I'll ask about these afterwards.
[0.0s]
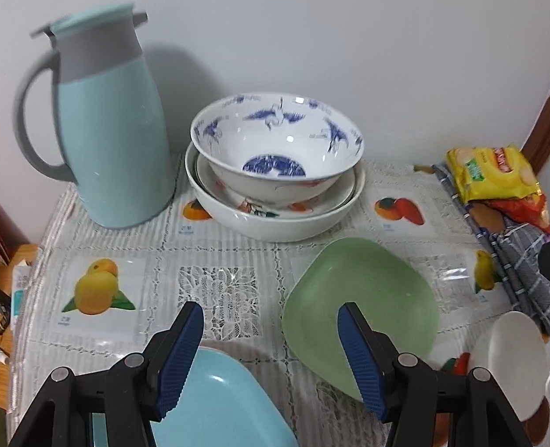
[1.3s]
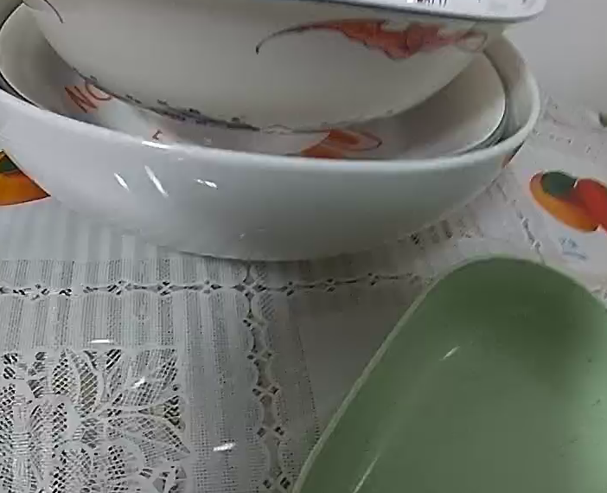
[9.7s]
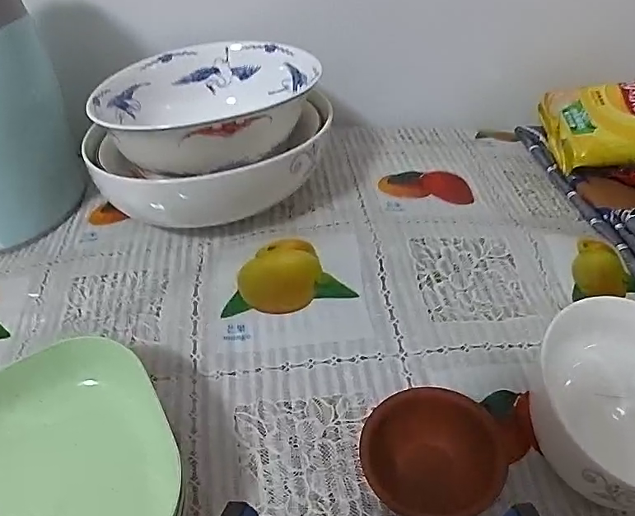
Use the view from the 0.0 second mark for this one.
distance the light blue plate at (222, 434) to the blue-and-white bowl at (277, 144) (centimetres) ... 32.2
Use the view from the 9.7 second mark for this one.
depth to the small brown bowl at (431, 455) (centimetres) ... 23.1
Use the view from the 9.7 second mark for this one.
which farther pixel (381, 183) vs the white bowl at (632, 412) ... pixel (381, 183)
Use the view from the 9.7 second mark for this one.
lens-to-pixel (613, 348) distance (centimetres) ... 25.2
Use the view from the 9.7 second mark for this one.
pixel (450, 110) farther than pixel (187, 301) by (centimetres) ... 20.5
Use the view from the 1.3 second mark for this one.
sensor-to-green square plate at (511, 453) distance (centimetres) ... 13.6
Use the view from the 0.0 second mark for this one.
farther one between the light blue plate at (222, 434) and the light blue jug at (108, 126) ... light blue jug
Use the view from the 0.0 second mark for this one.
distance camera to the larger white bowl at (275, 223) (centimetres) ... 22.5
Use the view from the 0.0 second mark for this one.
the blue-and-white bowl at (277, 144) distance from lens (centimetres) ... 34.0
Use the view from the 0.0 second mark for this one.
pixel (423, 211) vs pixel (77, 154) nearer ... pixel (77, 154)
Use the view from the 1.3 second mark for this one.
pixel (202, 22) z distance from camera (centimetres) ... 10.5
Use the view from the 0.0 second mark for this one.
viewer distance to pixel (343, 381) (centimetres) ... 19.3
